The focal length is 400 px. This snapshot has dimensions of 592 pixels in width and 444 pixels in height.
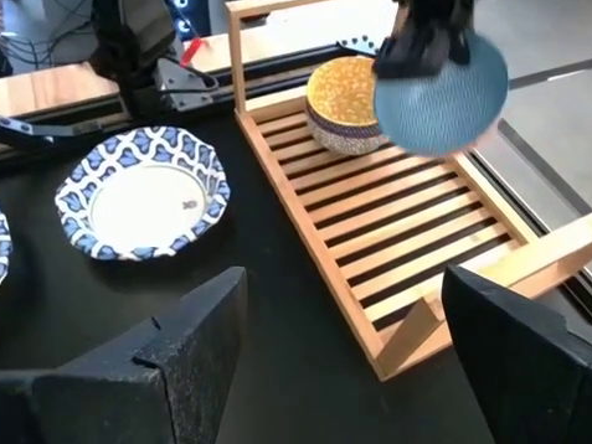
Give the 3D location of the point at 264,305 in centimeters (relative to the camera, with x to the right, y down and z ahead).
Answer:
(-3.2, 8.8, 43.1)

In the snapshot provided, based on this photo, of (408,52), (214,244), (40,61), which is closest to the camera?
(408,52)

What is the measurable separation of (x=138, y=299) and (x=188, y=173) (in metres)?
0.177

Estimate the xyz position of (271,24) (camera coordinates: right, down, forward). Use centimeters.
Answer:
(-4.5, -36.9, 75.8)

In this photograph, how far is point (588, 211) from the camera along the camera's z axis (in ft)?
5.370

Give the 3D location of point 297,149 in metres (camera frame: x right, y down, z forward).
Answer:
(0.003, -0.100, 0.563)

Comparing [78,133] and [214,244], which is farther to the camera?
[78,133]

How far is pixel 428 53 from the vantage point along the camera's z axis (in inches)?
11.41

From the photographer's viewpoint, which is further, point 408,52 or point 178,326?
point 408,52

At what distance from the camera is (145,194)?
0.525 meters

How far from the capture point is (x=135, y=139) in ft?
1.714

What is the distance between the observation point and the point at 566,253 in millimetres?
282

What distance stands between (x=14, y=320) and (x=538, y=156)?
2.017 meters

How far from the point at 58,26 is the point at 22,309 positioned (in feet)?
6.315

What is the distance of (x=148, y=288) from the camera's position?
17.27 inches

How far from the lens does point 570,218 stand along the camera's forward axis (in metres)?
1.607

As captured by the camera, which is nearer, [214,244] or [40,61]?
[214,244]

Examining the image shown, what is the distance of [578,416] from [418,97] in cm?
34.8

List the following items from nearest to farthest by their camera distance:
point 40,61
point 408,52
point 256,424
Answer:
point 408,52 → point 256,424 → point 40,61

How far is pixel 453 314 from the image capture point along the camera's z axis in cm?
9.8

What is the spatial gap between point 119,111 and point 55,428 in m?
0.646

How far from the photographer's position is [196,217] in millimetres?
495

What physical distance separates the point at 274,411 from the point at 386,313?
0.147 m
